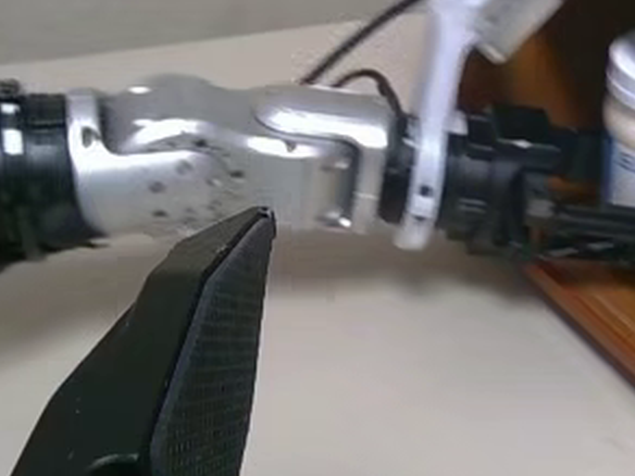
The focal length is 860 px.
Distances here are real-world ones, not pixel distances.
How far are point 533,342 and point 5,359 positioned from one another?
206mm

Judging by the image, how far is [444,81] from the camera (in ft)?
1.00

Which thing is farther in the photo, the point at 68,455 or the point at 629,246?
the point at 629,246

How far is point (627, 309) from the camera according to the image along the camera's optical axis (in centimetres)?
30.1

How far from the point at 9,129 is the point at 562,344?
20.8 cm

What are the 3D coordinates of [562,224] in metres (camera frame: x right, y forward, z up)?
(0.092, 0.313, 0.005)

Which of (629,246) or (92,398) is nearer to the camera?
(92,398)

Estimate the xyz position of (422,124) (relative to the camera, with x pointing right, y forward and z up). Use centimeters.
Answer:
(3.9, 30.8, 4.1)

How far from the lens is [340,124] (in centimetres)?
30.7

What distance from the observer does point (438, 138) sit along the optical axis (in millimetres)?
307

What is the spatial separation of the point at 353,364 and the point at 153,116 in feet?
0.38

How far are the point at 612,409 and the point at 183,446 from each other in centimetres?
24.4

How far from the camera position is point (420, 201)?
31.0cm

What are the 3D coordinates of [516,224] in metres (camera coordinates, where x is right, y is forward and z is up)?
(0.075, 0.318, 0.005)

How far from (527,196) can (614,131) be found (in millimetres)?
42

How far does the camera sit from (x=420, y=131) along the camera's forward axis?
12.14 inches

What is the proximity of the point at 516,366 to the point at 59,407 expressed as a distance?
25.9 centimetres

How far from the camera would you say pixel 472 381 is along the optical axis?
1.024 ft

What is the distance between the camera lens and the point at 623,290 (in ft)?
1.03

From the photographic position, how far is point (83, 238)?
1.024 ft
